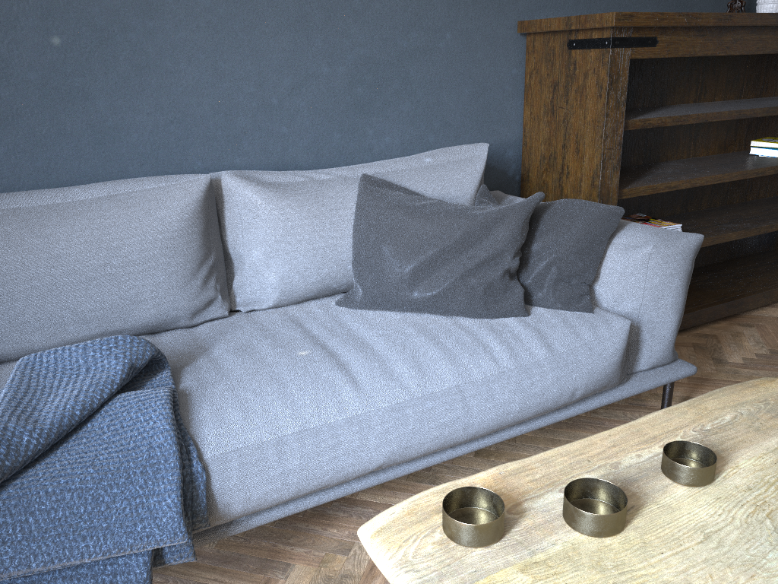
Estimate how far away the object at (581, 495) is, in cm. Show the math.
Edge pixels: (443, 532), (715, 473)
Real size ≈ 33.0 cm
Apparent size = √((715 - 443)² + (532 - 473)²) = 278 px
Focal length ≈ 670 px
Distance = focal length × real size / apparent size = 670 × 33.0 / 278 = 79.5 cm
